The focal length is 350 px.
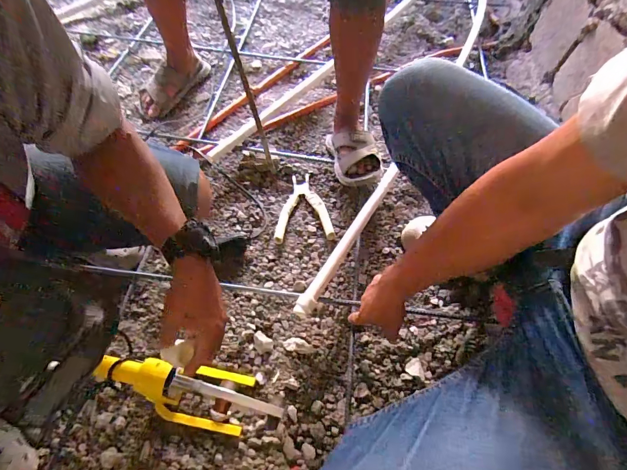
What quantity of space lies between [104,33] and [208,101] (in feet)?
1.531

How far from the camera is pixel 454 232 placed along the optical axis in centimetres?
40.4

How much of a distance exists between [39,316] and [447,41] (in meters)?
1.377

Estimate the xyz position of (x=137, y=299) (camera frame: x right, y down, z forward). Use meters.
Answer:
(-0.362, 0.133, 0.712)

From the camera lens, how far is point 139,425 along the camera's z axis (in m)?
0.592

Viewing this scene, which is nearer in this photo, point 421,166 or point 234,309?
point 421,166

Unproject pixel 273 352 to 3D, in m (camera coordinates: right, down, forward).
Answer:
(-0.079, 0.229, 0.673)

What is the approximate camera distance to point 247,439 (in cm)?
58.8

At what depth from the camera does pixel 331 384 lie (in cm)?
63.5

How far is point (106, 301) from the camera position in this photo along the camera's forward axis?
2.293 feet

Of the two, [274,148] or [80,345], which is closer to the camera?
[80,345]

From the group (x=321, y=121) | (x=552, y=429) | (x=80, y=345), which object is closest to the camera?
(x=552, y=429)

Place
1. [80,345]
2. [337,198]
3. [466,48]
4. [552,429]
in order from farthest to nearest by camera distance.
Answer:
[466,48]
[337,198]
[80,345]
[552,429]

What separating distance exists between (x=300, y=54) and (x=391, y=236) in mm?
696

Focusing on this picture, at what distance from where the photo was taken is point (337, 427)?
59.2 cm

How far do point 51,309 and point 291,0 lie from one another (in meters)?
1.255

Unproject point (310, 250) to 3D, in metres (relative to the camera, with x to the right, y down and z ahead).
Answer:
(-0.006, 0.034, 0.783)

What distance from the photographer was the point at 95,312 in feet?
2.234

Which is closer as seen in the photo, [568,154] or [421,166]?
[568,154]

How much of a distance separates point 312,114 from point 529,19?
79.1cm

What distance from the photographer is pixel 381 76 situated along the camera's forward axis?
3.449ft

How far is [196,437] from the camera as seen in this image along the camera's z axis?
596 mm

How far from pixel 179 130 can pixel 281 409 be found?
756 mm
